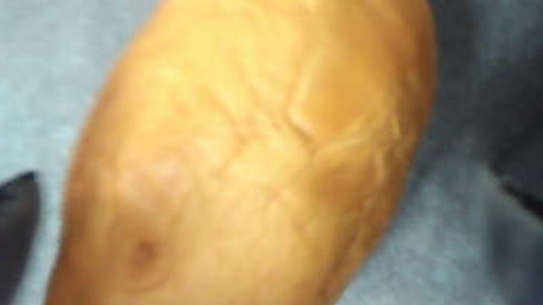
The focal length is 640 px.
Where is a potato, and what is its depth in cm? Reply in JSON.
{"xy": [252, 133], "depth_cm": 9.6}
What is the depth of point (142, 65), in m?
0.106
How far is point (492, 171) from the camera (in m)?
0.139
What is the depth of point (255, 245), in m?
0.096
